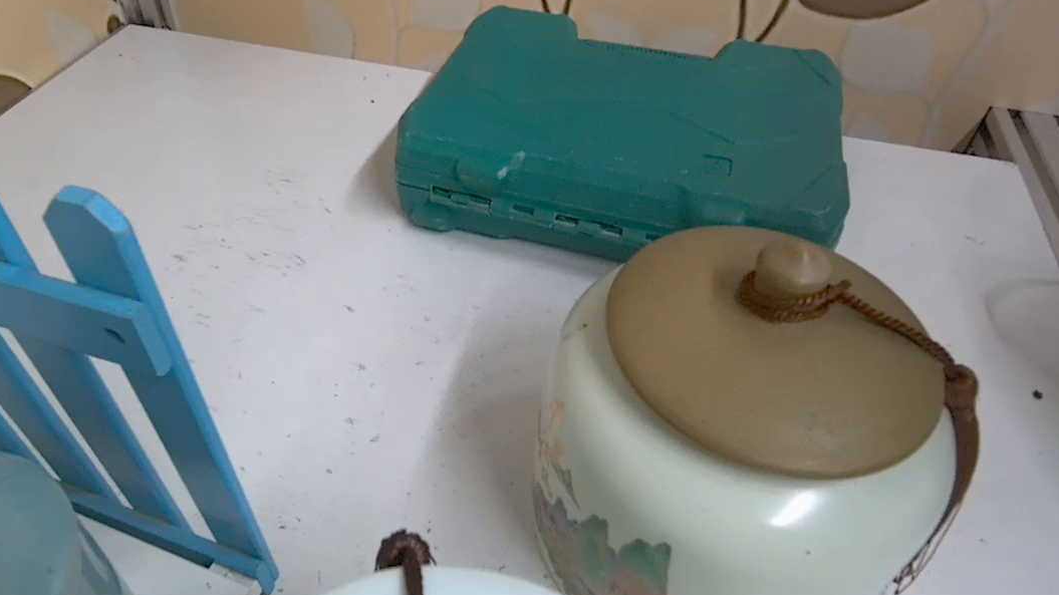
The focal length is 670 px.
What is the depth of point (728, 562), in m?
0.187
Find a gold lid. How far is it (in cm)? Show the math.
Location: (816, 397)
Endpoints: (736, 462), (814, 244)
Apparent span = sqrt((814 - 736)^2 + (462 - 244)^2) = 232 px
Real span: about 6.3 cm
Depth = focal length * real span / apparent span = 670 * 6.3 / 232 = 18.2 cm
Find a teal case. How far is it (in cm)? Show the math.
Location: (568, 141)
Endpoints: (406, 112), (846, 173)
Apparent span = sqrt((846 - 406)^2 + (173 - 112)^2) = 444 px
Real span: about 23.7 cm
Depth = focal length * real span / apparent span = 670 * 23.7 / 444 = 35.8 cm
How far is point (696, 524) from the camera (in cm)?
18.8
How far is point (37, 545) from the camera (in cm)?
16.0
